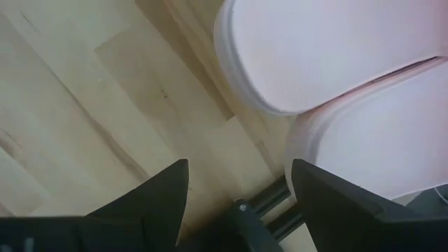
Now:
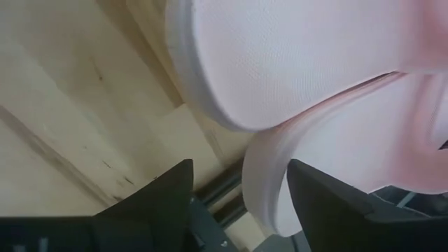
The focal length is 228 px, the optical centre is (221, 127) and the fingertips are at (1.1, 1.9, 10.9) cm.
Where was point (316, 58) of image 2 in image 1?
[345, 51]
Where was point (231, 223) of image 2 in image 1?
[286, 235]
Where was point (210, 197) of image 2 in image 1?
[262, 206]
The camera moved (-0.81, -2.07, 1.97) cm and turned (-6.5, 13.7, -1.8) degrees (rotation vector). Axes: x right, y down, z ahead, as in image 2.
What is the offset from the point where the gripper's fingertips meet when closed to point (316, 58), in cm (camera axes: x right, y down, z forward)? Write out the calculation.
Same point in image 1: (345, 51)
Lens distortion: small
With the camera's turn undone = (345, 51) rotated by (6.5, -13.7, 1.8) degrees = (287, 33)
Shift in x = 287 − 316 = -29 px
Pixels from centre = 287 − 221 = 66 px
Depth = (focal length × move right − pixels from centre × move ahead) ÷ shift = (228 × (-0.81) − 66 × 1.97) ÷ (-29) = (-184.68 − 130.02) ÷ (-29) = -314.7 ÷ (-29) = 10.9 cm
Right of the camera = (x − centre x) × depth ÷ focal length = (316 − 221) × 10.9 ÷ 228 = 4.5 cm
Down from the camera = (y − centre y) × depth ÷ focal length = (58 − 127) × 10.9 ÷ 228 = -3.3 cm
From the fingertips = (right, down, depth) − fingertips = (4.5, -3.3, 10.9) − (1.1, 1.9, 10.9) = (3.4, -5.2, 0.0) cm
Between the fingers? no
